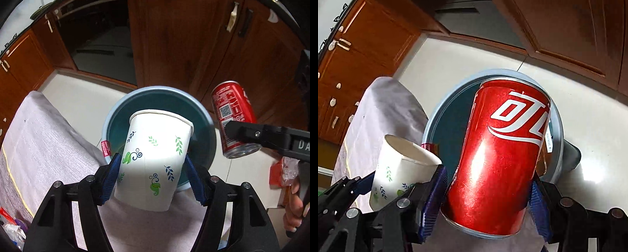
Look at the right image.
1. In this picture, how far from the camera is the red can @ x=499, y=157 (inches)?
3.7 in
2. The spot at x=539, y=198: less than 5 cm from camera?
no
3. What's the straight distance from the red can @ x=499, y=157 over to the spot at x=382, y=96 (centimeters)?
47.8 cm
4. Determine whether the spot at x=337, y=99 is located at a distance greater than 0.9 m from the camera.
yes
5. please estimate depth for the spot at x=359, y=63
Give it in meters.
1.174 m
